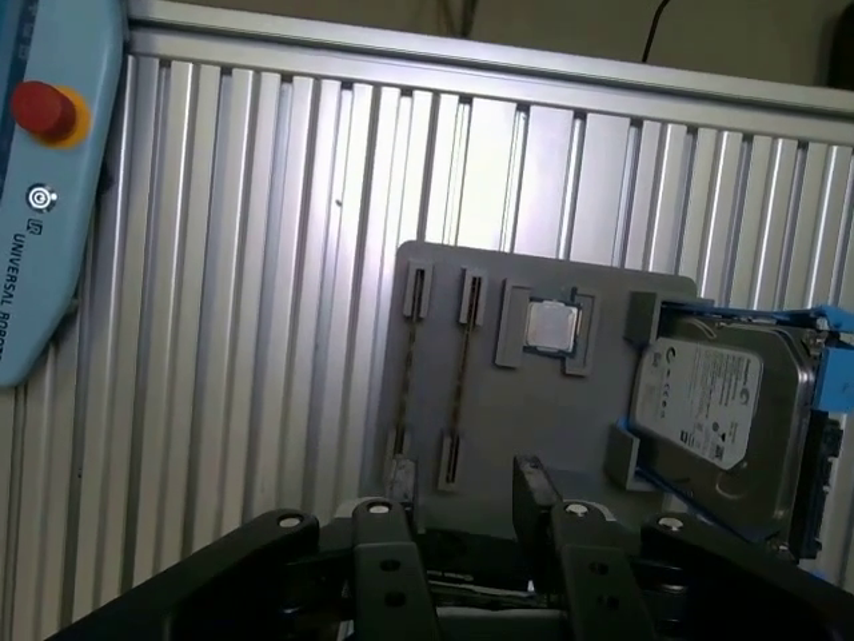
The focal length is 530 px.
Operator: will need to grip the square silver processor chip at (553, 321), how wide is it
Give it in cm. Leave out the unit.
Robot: 3.2
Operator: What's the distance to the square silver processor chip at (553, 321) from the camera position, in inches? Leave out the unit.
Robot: 13.7
